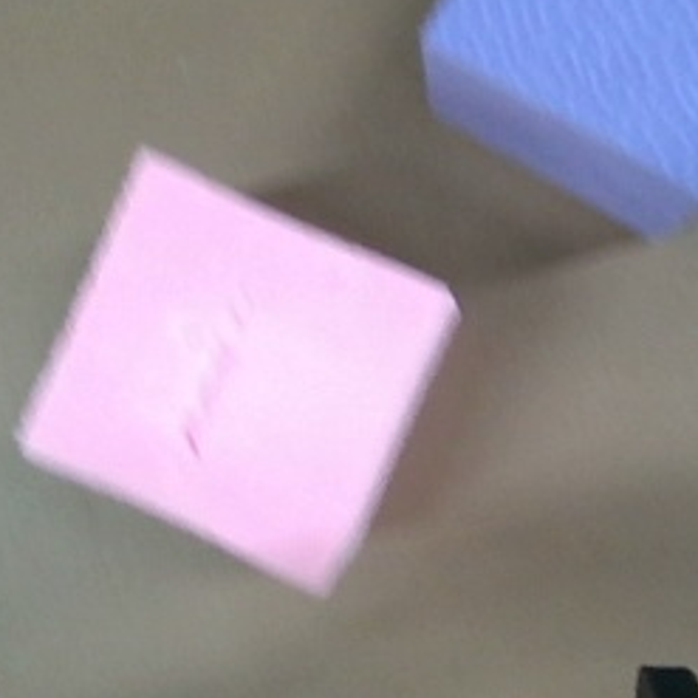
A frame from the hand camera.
From the image, the width of the pink block @ column 241, row 365 is estimated at 6.5 cm.
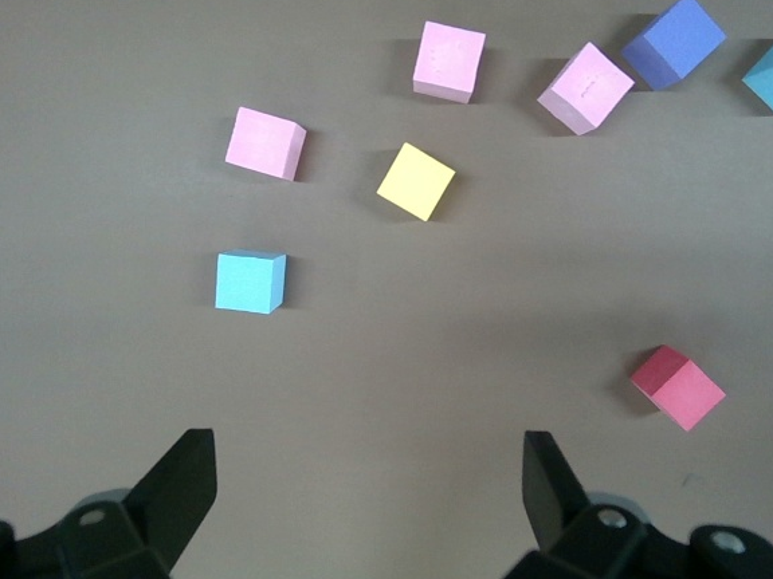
From the image, the width of the pale yellow block @ column 416, row 181 is estimated at 5.9 cm.
